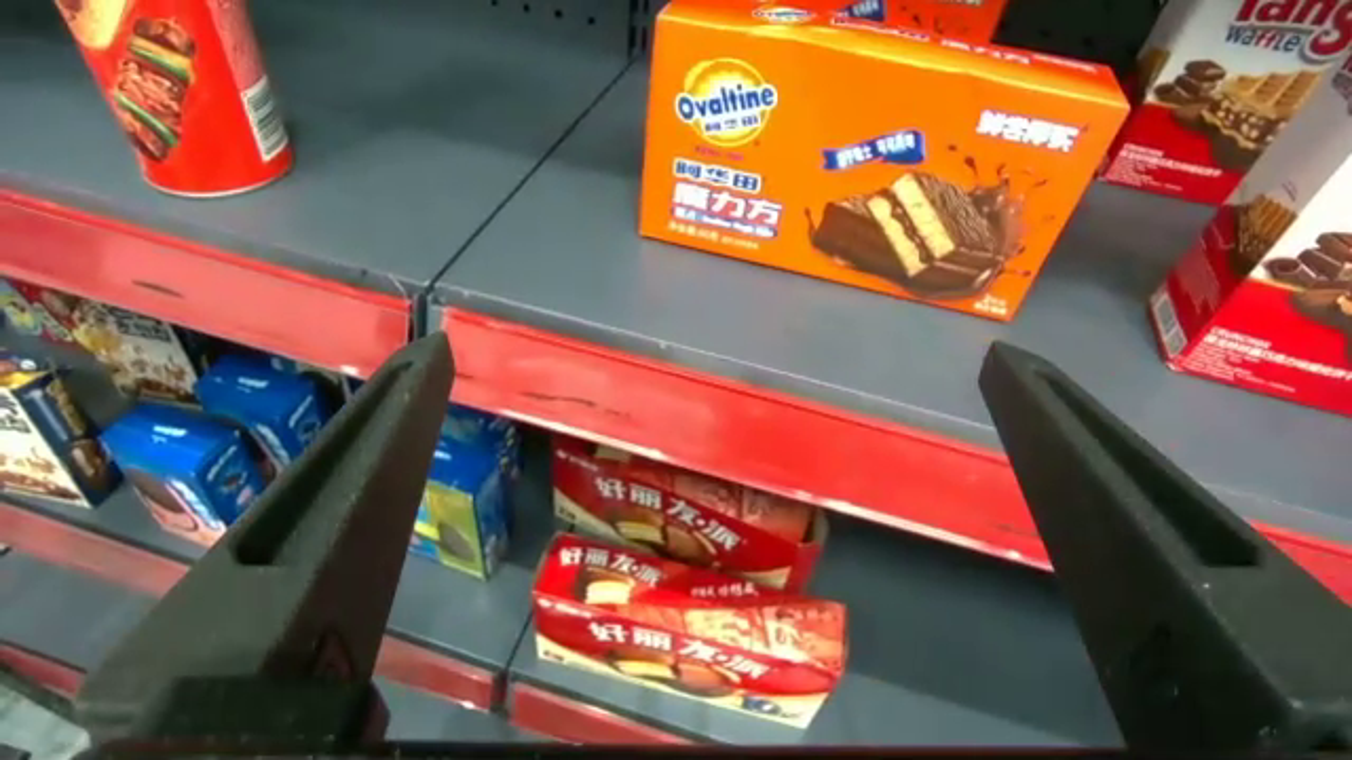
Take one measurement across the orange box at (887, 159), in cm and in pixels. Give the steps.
Actual size ≈ 17.7 cm
Edge pixels: (649, 112), (1078, 198)
Size in the image = sqrt((1078 - 649)^2 + (198 - 112)^2) = 438 px
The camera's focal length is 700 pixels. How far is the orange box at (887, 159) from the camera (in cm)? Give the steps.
Depth = focal length * actual size / size in the image = 700 * 17.7 / 438 = 28.3 cm
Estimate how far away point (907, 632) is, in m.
0.666
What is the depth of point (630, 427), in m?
0.297
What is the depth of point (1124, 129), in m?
0.420
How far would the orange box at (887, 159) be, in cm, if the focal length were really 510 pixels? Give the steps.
Depth = focal length * actual size / size in the image = 510 * 17.7 / 438 = 20.6 cm
